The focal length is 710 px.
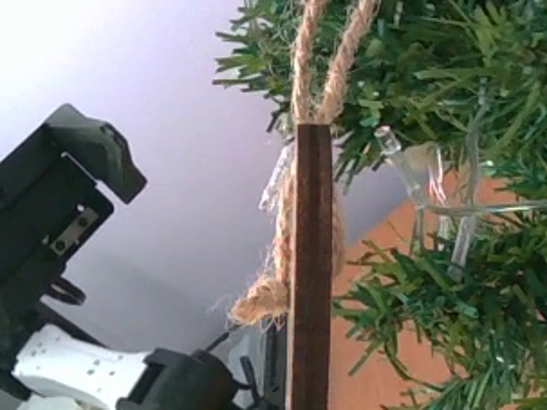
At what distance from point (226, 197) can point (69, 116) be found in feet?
1.554

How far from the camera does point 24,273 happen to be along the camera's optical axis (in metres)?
0.406

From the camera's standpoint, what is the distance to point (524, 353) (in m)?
0.184

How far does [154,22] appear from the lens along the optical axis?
78.7cm

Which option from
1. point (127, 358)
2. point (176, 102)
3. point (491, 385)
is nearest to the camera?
point (491, 385)

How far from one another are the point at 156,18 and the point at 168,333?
1.390 ft

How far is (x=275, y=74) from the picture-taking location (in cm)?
20.2

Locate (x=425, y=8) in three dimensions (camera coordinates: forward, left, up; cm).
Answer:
(19.6, -4.2, 5.4)

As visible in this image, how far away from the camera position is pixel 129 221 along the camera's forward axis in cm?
89.8

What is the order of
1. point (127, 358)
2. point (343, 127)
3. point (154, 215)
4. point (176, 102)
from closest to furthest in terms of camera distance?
point (343, 127), point (127, 358), point (176, 102), point (154, 215)

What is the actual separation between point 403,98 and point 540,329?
0.235 ft

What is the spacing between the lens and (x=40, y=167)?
16.33 inches

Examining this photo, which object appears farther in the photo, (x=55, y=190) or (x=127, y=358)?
(x=127, y=358)

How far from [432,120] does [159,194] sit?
0.718 metres

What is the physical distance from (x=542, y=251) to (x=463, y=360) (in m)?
0.037

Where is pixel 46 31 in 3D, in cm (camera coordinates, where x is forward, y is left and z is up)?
(79.6, 24.9, 19.0)

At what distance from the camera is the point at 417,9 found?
0.197 m

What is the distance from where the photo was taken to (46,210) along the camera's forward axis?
41.5cm

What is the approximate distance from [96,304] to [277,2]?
83.0 cm

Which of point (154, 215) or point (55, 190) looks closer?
point (55, 190)

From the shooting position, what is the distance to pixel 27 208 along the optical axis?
409 millimetres

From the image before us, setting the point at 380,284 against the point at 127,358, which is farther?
the point at 127,358

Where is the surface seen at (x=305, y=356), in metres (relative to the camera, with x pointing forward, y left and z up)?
(0.079, -0.004, -0.017)
